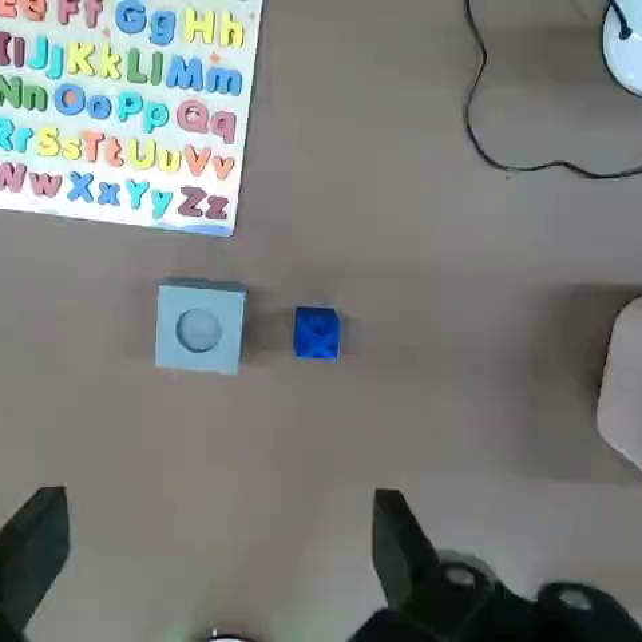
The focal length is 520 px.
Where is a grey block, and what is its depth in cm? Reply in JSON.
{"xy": [201, 325], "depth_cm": 55.9}
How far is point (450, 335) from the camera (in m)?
0.628
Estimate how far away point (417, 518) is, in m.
0.682
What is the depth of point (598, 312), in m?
0.619
